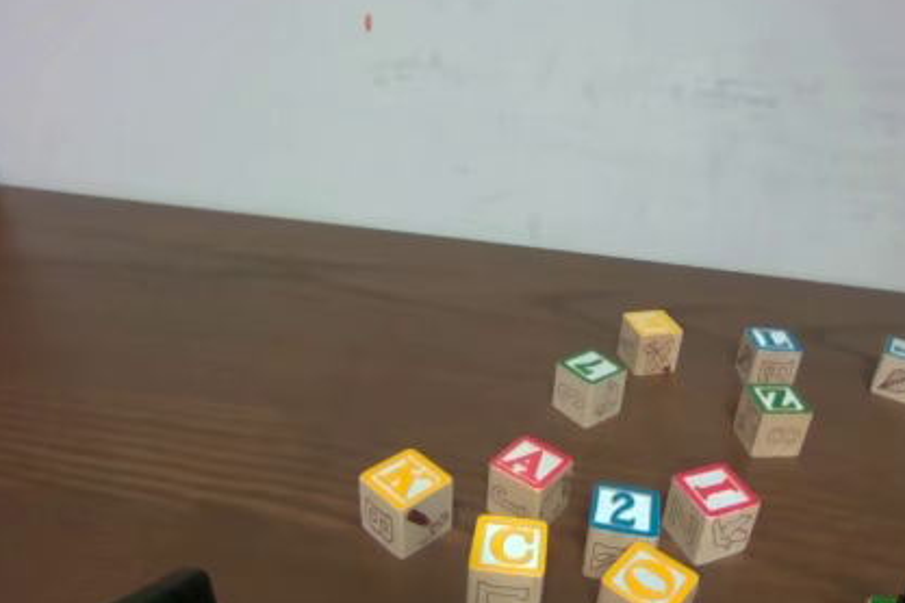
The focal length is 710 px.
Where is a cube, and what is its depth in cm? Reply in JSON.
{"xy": [404, 486], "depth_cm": 30.4}
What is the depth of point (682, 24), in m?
0.53
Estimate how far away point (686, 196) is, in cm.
59.1
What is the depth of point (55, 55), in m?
0.58
